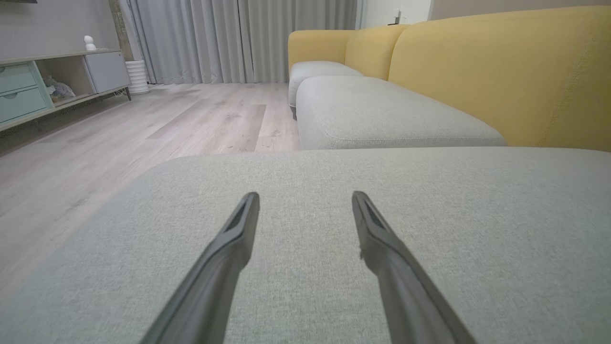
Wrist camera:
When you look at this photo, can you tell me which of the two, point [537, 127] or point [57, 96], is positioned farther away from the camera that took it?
point [57, 96]
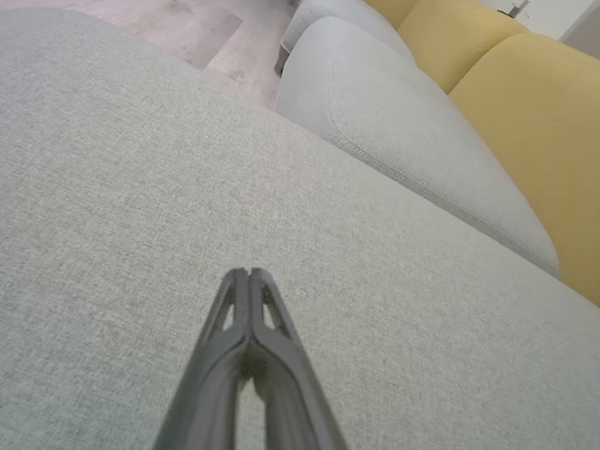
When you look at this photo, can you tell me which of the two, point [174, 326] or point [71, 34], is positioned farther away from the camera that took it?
point [71, 34]
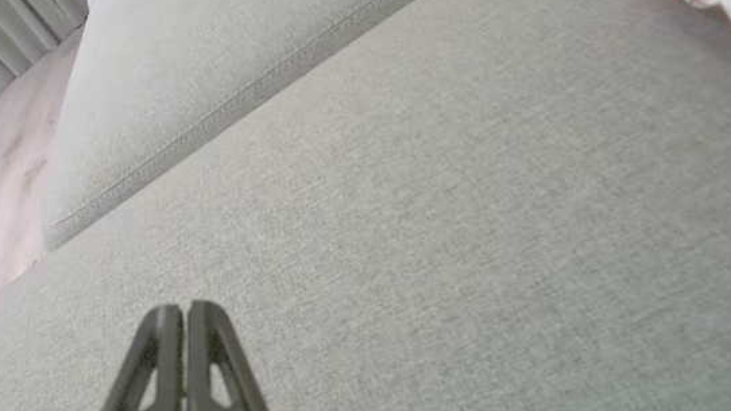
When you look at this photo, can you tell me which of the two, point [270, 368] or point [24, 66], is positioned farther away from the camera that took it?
point [24, 66]
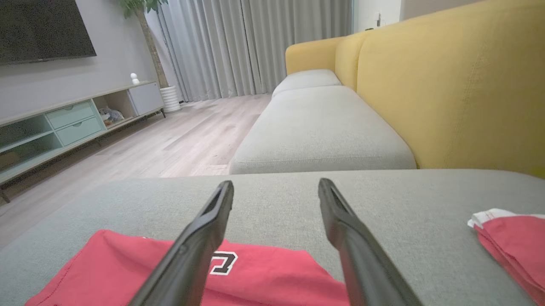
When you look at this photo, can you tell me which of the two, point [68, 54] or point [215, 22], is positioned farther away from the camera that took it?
point [215, 22]
